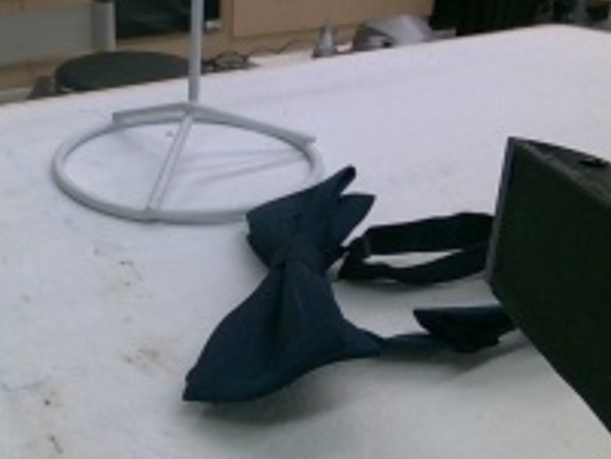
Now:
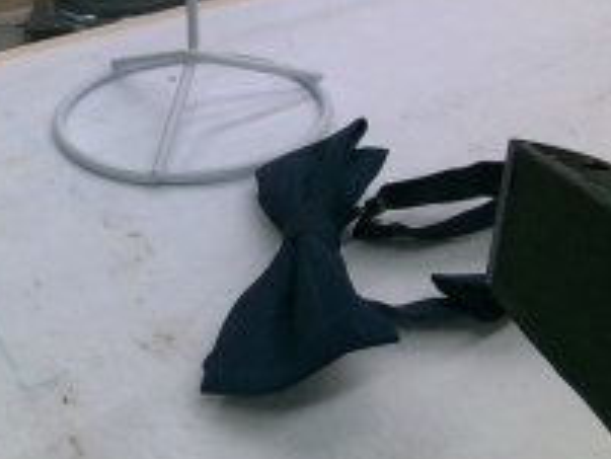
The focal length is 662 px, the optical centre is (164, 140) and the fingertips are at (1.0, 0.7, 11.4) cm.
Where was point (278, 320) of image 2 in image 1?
[262, 336]
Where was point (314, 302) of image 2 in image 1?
[299, 317]
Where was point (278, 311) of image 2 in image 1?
[262, 328]
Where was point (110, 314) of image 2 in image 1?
[97, 329]
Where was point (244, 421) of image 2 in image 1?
[225, 431]
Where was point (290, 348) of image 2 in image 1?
[273, 359]
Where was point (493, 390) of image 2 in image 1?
[472, 418]
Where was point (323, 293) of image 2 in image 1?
[309, 309]
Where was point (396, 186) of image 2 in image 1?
[382, 229]
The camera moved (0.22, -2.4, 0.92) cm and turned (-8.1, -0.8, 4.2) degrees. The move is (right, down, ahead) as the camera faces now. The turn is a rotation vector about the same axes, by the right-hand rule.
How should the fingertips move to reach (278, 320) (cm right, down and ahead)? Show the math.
Same point in image 1: (262, 336)
Lens distortion: small
Without the rotation = (262, 336) rotated by (8.1, 0.8, -4.2) degrees = (279, 230)
Parallax in y = 230 − 320 = -90 px
Pixels from centre = 230 − 140 = 90 px
Depth = (focal length × move down − pixels from centre × move ahead) / parallax = (662 × (-2.4) − 90 × 0.92) / (-90) = (-1588.8 − 82.8) / (-90) = -1671.6 / (-90) = 18.6 cm
Right of the camera = (x − centre x) × depth / focal length = (278 − 164) × 18.6 / 662 = 3.2 cm
Down from the camera = (y − centre y) × depth / focal length = (320 − 140) × 18.6 / 662 = 5.1 cm
From the fingertips = (right, down, depth) − fingertips = (3.2, 5.1, 18.6) − (1.0, 0.7, 11.4) = (2.2, 4.4, 7.2) cm
If I closed now, would that point be between the fingertips? no
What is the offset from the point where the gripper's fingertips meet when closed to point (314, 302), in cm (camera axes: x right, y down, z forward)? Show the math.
Same point in image 1: (299, 317)
Lens distortion: small
Without the rotation = (299, 317) rotated by (8.1, 0.8, -4.2) degrees = (314, 210)
Parallax in y = 210 − 302 = -92 px
Pixels from centre = 210 − 140 = 70 px
Depth = (focal length × move down − pixels from centre × move ahead) / parallax = (662 × (-2.4) − 70 × 0.92) / (-92) = (-1588.8 − 64.4) / (-92) = -1653.2 / (-92) = 18.0 cm
Right of the camera = (x − centre x) × depth / focal length = (314 − 164) × 18.0 / 662 = 4.1 cm
Down from the camera = (y − centre y) × depth / focal length = (302 − 140) × 18.0 / 662 = 4.4 cm
From the fingertips = (right, down, depth) − fingertips = (4.1, 4.4, 18.0) − (1.0, 0.7, 11.4) = (3.1, 3.7, 6.6) cm
If I closed now, would that point be between the fingertips? no
